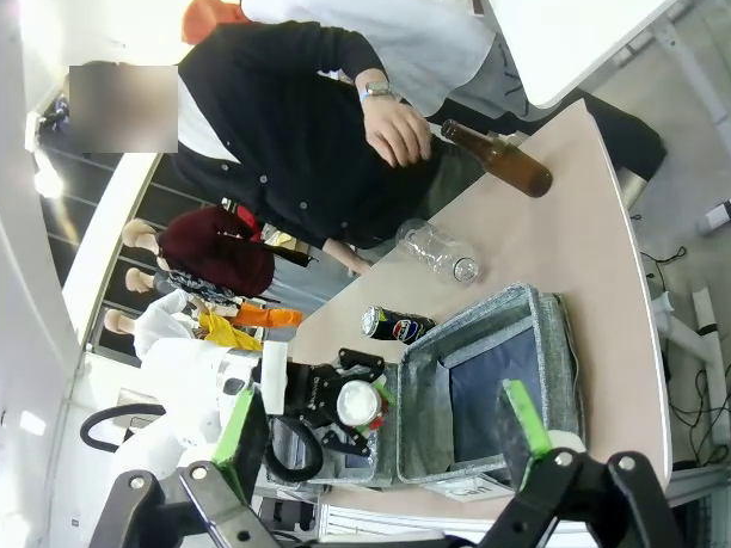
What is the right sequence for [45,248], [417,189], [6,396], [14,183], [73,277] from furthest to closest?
[73,277] → [45,248] → [6,396] → [14,183] → [417,189]

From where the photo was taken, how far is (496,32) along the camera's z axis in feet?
3.358

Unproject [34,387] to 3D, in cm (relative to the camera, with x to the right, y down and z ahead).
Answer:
(-318.6, 106.7, 319.5)

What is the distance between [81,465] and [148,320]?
352.5 cm

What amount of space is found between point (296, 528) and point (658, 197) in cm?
254.2

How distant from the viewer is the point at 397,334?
0.739 m

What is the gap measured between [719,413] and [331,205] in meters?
1.186

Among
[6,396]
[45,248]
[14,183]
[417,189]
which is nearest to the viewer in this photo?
[417,189]

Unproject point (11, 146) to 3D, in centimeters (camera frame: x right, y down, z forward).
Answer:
(-209.9, -76.9, 187.4)

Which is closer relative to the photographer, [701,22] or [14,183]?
[701,22]

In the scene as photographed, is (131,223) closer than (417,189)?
No

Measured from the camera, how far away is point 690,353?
1019mm

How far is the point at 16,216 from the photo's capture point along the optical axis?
7.325 ft

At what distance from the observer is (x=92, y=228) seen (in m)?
5.703

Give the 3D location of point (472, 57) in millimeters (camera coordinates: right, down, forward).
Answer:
(280, -572, 1024)

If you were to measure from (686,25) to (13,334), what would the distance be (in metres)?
4.521

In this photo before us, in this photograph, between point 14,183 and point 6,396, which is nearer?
point 14,183

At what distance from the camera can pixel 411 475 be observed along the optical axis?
59.5cm

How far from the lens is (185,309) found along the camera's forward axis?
9.038 ft

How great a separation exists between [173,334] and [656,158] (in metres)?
2.735

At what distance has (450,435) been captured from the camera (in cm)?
63.5

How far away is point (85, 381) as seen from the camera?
482.9 cm

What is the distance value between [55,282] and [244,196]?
3.642 metres
